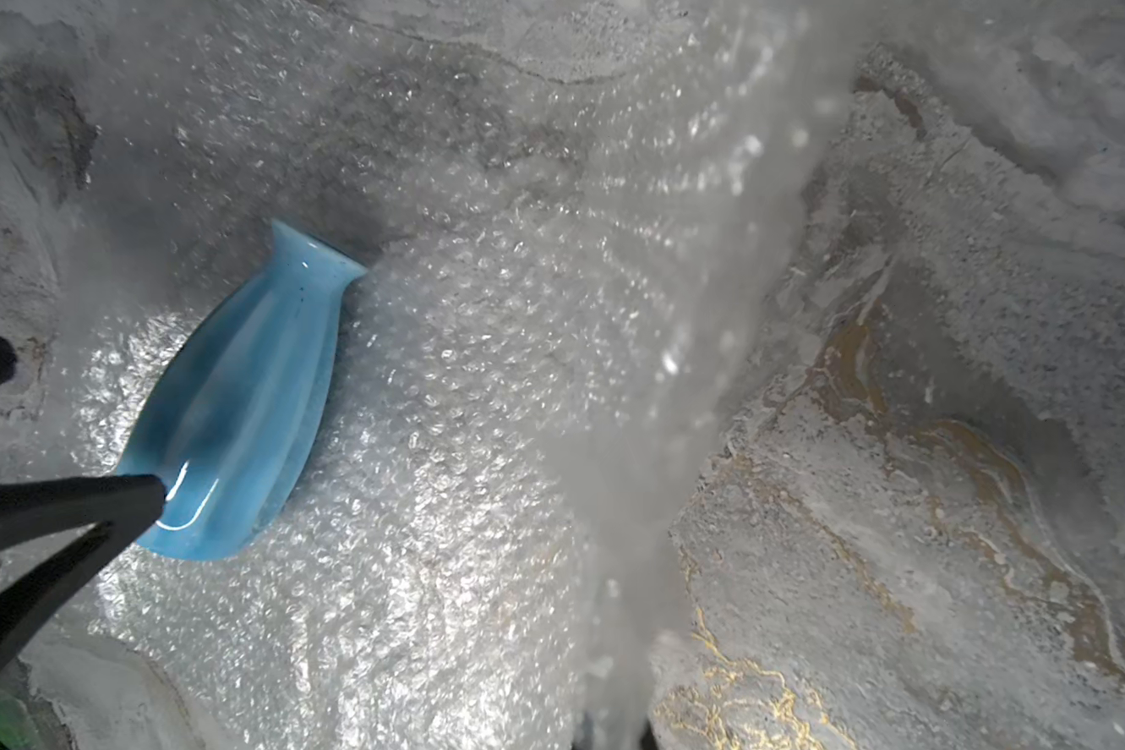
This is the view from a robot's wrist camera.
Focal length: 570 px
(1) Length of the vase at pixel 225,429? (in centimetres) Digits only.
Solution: 13.5
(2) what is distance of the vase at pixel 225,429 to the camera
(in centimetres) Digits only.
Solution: 22.7
